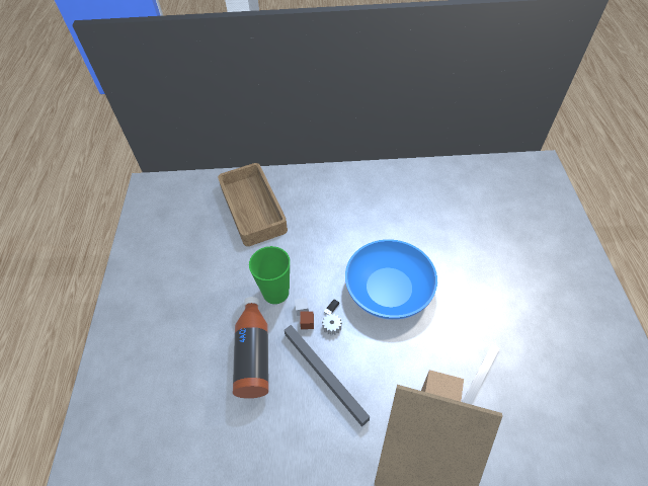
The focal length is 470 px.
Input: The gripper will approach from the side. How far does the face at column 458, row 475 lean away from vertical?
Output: 33°.
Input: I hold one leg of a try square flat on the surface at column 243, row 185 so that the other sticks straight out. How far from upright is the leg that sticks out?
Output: 1°.
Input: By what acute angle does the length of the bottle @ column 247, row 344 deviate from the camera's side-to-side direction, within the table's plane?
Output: 85°.
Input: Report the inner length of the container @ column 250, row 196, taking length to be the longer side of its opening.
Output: 19.6 centimetres.
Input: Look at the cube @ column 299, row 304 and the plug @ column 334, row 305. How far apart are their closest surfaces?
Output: 3.1 centimetres.
